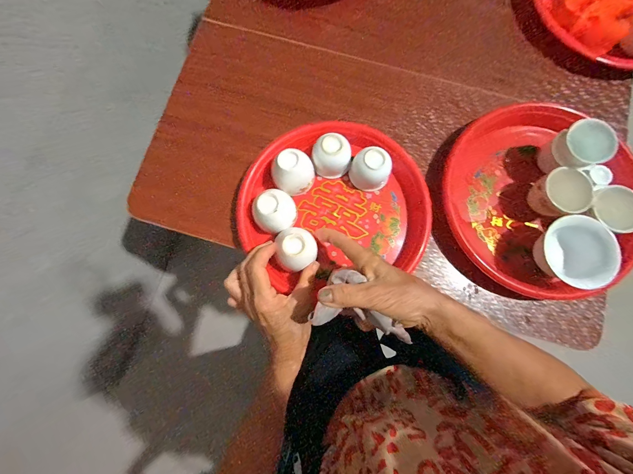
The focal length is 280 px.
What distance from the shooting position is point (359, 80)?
0.430 meters

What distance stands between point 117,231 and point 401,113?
0.679 m

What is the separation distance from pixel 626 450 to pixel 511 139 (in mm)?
351

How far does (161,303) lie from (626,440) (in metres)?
0.988

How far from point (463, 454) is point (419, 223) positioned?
0.241 m

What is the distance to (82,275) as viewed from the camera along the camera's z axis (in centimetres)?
62.3

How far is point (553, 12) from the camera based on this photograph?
41.3cm

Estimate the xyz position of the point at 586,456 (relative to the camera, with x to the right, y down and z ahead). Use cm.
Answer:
(21.0, 17.1, 22.1)

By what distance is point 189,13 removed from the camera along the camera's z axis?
621 millimetres

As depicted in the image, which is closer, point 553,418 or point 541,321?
point 553,418

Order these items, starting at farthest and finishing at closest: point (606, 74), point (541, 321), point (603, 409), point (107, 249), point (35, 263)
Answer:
point (107, 249) → point (35, 263) → point (606, 74) → point (541, 321) → point (603, 409)

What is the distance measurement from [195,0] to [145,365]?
0.939m

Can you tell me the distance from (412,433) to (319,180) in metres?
0.314

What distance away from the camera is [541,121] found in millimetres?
391

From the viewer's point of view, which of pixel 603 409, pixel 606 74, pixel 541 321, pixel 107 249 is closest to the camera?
pixel 603 409

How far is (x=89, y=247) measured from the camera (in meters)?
0.629

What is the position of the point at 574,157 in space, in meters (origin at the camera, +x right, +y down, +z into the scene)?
(0.306, -0.094, 0.337)

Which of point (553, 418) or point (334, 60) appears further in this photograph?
point (334, 60)

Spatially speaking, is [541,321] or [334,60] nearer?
[541,321]

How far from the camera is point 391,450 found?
0.273 metres

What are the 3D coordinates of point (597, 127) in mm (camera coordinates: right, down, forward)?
(329, -128, 333)

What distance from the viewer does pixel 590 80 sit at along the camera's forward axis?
41.3 cm

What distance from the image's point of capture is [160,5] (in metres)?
0.564
